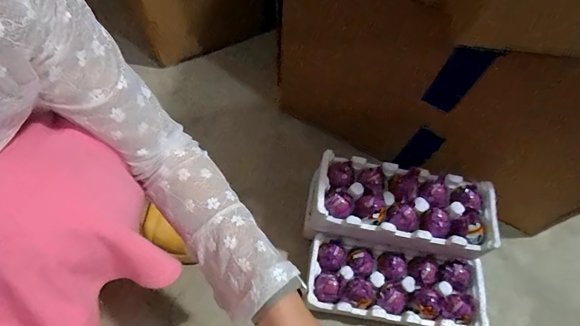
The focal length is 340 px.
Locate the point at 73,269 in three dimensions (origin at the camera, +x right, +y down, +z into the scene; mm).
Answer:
(-167, 82, 263)

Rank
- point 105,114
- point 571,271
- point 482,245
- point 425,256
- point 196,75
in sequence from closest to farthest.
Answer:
point 105,114, point 482,245, point 425,256, point 571,271, point 196,75

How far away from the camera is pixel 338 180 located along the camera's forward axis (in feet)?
1.858

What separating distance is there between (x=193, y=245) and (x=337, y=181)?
0.288 metres

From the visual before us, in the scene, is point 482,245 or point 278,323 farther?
point 482,245

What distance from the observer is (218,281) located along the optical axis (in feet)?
1.111

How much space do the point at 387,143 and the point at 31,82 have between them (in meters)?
0.631

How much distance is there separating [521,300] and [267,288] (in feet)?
1.873

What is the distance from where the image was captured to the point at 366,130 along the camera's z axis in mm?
738

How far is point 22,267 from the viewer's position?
234 millimetres

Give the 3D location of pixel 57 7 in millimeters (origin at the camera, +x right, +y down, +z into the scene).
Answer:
(-156, -104, 229)

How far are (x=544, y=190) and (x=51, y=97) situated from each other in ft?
2.330

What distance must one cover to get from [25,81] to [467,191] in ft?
1.907

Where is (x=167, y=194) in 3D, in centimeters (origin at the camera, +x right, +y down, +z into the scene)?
(-12.4, 3.2, 34.8)

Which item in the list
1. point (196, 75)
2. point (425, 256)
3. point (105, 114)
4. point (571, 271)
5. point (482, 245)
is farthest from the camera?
point (196, 75)

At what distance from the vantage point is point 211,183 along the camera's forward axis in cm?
34.9

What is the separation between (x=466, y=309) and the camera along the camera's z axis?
547mm

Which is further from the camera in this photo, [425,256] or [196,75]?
[196,75]

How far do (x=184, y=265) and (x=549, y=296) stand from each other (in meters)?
0.673

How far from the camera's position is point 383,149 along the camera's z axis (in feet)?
2.436

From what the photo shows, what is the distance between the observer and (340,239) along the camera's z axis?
59.6 cm

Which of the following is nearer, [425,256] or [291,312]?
[291,312]

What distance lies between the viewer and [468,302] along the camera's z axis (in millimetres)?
551
